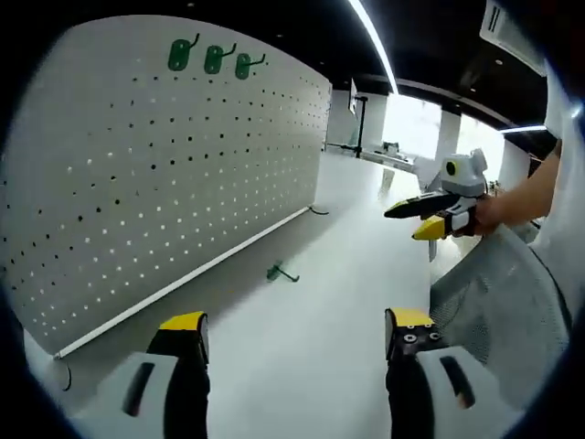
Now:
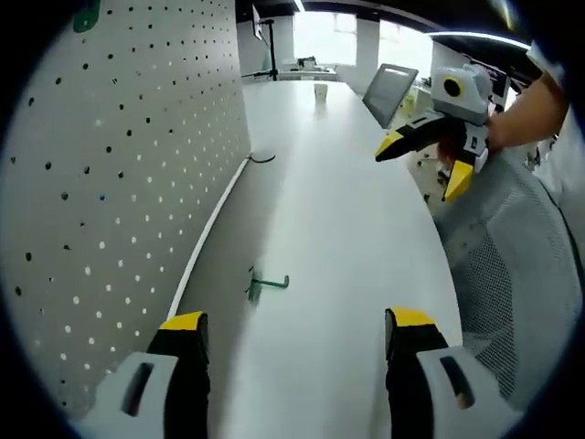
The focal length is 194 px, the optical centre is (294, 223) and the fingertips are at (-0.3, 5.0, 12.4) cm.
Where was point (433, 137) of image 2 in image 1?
[433, 207]
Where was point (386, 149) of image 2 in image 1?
[393, 209]
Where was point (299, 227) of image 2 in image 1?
[323, 255]
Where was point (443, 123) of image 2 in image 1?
[446, 201]
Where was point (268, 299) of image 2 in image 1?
[280, 282]
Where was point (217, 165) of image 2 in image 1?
[278, 202]
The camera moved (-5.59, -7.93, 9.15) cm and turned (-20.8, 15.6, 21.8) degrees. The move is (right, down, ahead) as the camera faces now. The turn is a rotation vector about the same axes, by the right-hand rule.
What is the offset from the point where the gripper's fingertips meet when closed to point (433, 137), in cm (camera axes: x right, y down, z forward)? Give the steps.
In image 1: (433, 207)
Lens distortion: too large to triangulate
Estimated depth ~ 18.4 cm
Right of the camera ~ 17.9 cm
Down from the camera ~ -11.1 cm
Offset = (right, down, depth) - fingertips = (17.9, -11.1, 18.4) - (-0.3, 5.0, 12.4) = (18.2, -16.1, 6.0) cm
Between the fingers? no
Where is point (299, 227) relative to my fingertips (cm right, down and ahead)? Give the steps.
In image 1: (323, 255)
Lens distortion: small
With the camera's turn undone = (323, 255) rotated by (20.8, -15.6, -21.8) degrees = (267, 182)
Disparity in y = 182 - 227 = -45 px
Pixels from centre = 182 - 223 = -41 px
Depth = (focal length * move down - pixels from centre * move ahead) / disparity = (194 * (-7.93) - (-41) * 9.15) / (-45) = (-1538.42 - (-375.15)) / (-45) = -1163.27 / (-45) = 25.9 cm
Right of the camera = (x - centre x) * depth / focal length = (299 - 294) * 25.9 / 194 = 0.7 cm
Down from the camera = (y - centre y) * depth / focal length = (227 - 223) * 25.9 / 194 = 0.5 cm
Offset = (right, down, depth) - fingertips = (0.7, 0.5, 25.9) - (-0.3, 5.0, 12.4) = (1.0, -4.5, 13.5) cm
Between the fingers? no
